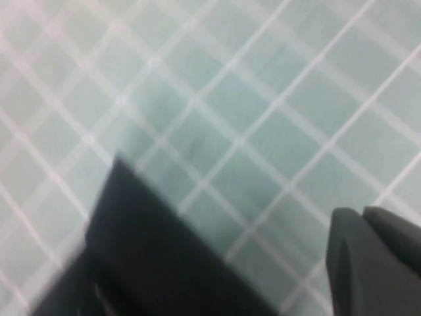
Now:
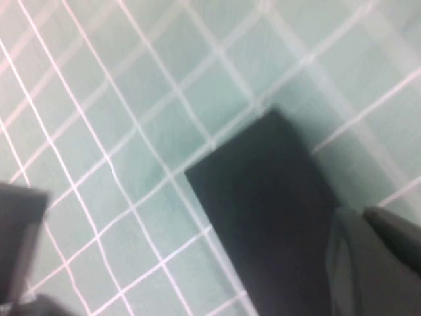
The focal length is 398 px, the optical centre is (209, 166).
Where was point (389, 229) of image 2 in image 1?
on the gripper
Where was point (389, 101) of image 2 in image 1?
[192, 194]
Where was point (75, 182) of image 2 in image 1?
out of view
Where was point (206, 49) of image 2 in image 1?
[43, 164]
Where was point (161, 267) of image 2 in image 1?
out of view
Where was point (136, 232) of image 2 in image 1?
out of view
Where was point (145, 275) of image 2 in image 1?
out of view
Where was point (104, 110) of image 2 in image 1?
out of view
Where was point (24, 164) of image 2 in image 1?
out of view
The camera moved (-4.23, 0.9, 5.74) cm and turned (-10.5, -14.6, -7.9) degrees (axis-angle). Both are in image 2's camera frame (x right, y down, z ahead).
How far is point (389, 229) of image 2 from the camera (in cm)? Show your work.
Match in image 1: it moves with the camera, so can't triangulate
Depth ~ 9.5 cm
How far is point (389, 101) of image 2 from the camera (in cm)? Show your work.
Match in image 1: (192, 194)
Lens distortion: small
Corrected for the turn = (192, 194) rotated by (10.5, 14.6, 7.9) degrees = (296, 125)
Shift in x = 296 - 389 = -93 px
Pixels from centre = 296 - 209 = 87 px
Depth = (focal length * move right - pixels from centre * move ahead) / shift = (398 * (-4.23) - 87 * 5.74) / (-93) = (-1683.54 - 499.38) / (-93) = -2182.92 / (-93) = 23.5 cm
